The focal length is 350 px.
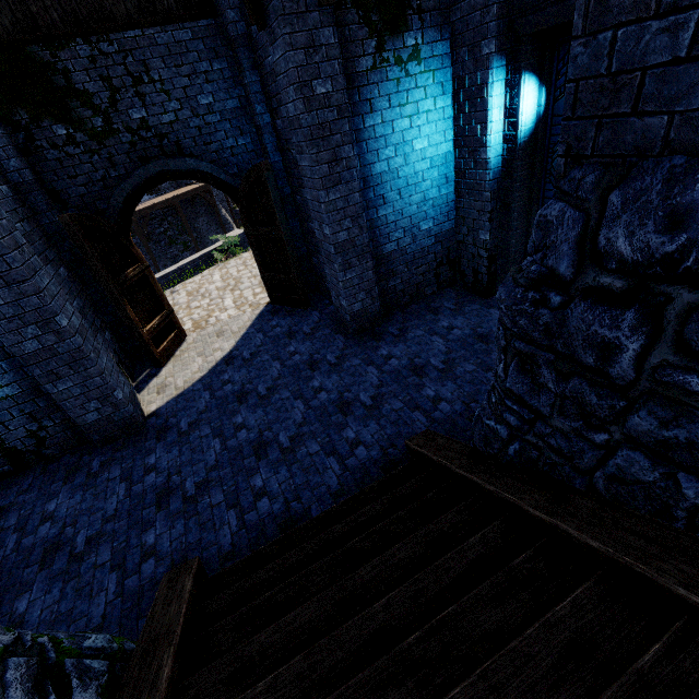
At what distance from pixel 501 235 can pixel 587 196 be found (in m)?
5.54

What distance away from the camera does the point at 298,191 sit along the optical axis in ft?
26.0

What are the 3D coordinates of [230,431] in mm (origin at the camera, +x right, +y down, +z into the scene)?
(-2025, 1409, 5973)

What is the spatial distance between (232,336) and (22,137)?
5291mm

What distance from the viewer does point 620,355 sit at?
6.35 feet

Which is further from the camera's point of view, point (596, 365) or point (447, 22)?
point (447, 22)

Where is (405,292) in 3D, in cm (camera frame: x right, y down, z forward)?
(131, -133, 812)

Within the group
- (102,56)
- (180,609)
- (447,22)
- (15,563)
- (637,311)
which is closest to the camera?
(637,311)

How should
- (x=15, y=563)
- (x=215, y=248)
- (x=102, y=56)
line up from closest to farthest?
1. (x=15, y=563)
2. (x=102, y=56)
3. (x=215, y=248)

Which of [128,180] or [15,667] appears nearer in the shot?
[15,667]

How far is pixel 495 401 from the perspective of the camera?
3.11 m

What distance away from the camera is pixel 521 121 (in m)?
5.66

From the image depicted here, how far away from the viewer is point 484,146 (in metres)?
6.25

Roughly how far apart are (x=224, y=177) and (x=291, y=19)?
148 inches

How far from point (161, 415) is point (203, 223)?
28.0 metres

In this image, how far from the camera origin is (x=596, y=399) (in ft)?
7.06

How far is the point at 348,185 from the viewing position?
20.2ft

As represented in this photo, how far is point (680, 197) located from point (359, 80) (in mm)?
5743

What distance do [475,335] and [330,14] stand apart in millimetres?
5581

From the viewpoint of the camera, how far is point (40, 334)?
5152 mm

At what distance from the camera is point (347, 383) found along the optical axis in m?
6.40

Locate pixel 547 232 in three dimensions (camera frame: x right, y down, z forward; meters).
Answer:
(1.26, -0.75, 2.22)

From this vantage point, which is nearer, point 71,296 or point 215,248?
point 71,296
